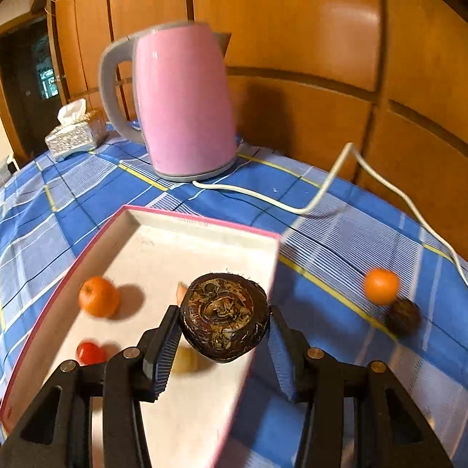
Question: Any idea how wide the dark round fruit is? (Unit: inches)
Answer: approximately 1.8 inches

Question: For this image, determine the depth of the dark round fruit. (Unit: inches)
Answer: approximately 4.0 inches

